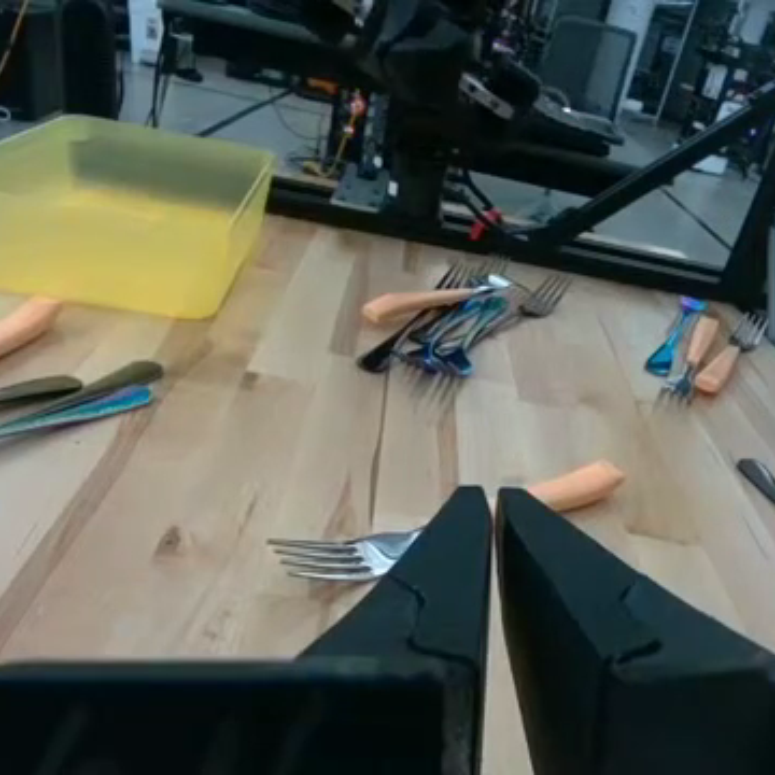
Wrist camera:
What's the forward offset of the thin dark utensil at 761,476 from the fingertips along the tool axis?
Approx. 297 millimetres.
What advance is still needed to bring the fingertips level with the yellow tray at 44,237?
Approx. 344 millimetres.
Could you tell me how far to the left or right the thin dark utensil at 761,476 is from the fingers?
It comes to 196 millimetres right.
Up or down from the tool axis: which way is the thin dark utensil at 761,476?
Shift down.
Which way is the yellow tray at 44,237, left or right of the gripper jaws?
The yellow tray at 44,237? left.
